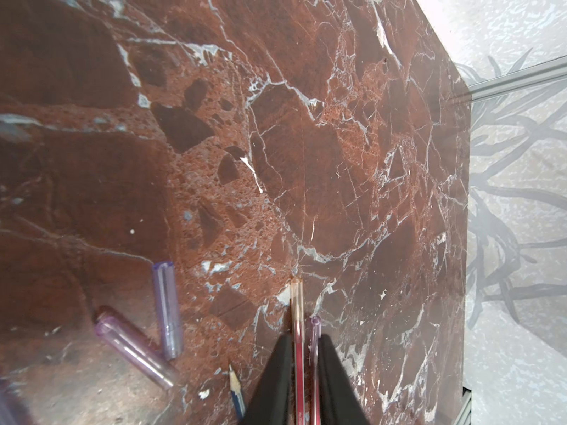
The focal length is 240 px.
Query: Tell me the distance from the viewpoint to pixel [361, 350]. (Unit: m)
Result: Around 0.257 meters.
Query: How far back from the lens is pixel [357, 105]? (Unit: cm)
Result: About 24.6 centimeters from the camera.
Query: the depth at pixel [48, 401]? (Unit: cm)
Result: It's about 10.9 centimeters away.
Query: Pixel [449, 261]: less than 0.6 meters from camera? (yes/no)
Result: Yes.
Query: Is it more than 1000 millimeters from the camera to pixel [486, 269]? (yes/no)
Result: No.
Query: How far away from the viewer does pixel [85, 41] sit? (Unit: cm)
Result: Its depth is about 11.4 centimeters.
